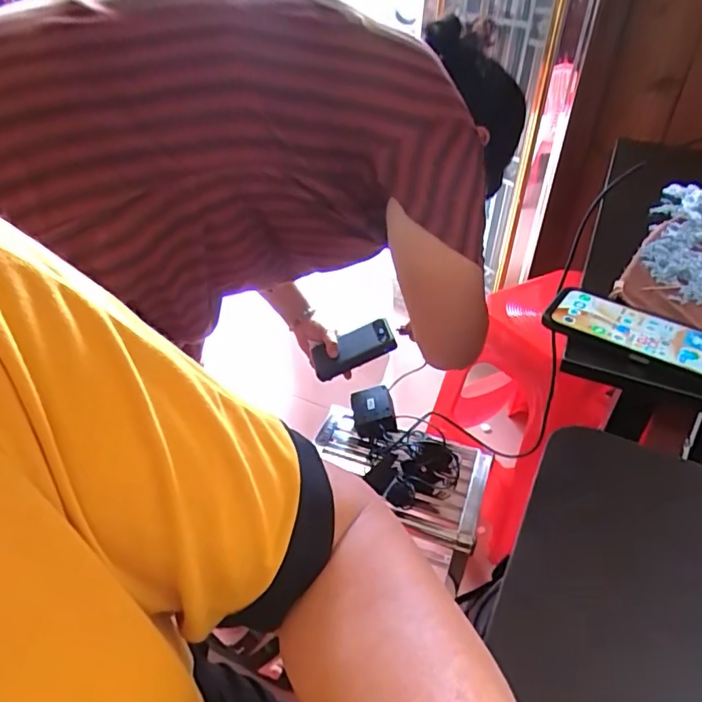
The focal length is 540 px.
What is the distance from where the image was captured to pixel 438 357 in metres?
0.701

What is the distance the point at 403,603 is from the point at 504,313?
881 mm

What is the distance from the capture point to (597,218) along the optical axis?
825mm

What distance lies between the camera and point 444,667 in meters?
0.223

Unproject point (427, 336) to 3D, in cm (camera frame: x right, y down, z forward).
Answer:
(9.6, -1.8, 68.0)

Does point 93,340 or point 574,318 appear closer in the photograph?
point 93,340

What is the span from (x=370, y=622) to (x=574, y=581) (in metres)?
0.167

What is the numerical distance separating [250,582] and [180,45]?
1.581 ft

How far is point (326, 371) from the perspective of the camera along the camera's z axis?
3.360 ft

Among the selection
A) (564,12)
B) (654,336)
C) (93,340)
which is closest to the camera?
(93,340)

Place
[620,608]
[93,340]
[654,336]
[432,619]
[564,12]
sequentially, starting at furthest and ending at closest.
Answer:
1. [564,12]
2. [654,336]
3. [620,608]
4. [432,619]
5. [93,340]

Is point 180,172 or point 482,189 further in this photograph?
point 482,189

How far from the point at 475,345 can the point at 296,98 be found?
0.348 m

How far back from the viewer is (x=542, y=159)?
1.960 metres

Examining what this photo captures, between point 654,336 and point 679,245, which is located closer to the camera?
point 654,336

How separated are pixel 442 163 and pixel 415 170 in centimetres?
4.0

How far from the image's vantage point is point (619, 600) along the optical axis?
33.0 cm

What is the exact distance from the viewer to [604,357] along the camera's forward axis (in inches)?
19.10

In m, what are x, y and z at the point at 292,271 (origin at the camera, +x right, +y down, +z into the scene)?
(-0.079, -0.106, 0.727)

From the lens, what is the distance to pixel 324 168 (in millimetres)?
586

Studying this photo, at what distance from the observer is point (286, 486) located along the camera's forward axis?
259mm

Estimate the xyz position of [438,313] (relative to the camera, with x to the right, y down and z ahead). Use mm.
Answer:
(105, -45, 651)

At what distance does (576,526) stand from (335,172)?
0.426 metres
